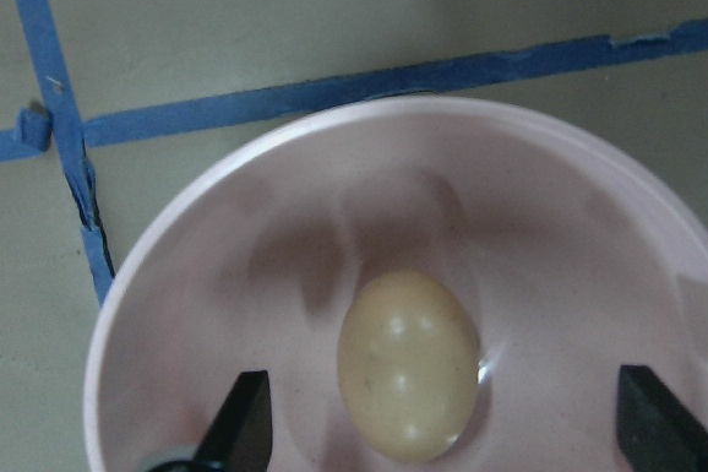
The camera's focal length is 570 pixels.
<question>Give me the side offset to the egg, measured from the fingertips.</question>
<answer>0.3 inches to the left</answer>
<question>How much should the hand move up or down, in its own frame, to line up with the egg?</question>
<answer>0.5 inches up</answer>
